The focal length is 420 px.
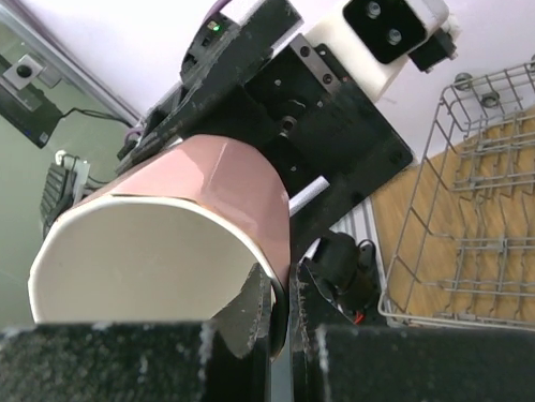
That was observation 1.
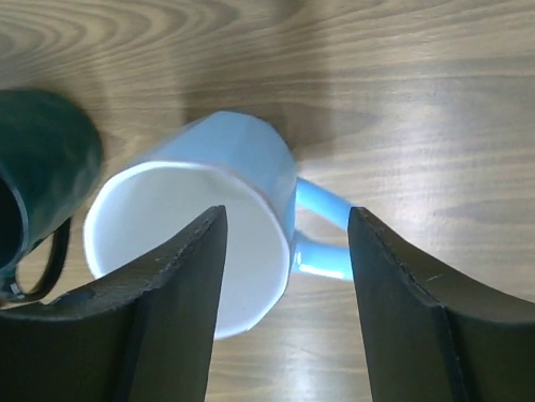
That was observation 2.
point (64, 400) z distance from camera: 55 mm
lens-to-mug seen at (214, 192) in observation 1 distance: 120 mm
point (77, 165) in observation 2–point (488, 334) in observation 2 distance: 221 mm
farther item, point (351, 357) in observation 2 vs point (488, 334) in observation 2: Point (351, 357) in observation 2
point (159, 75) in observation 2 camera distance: 237 mm
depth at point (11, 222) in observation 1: 1408 mm
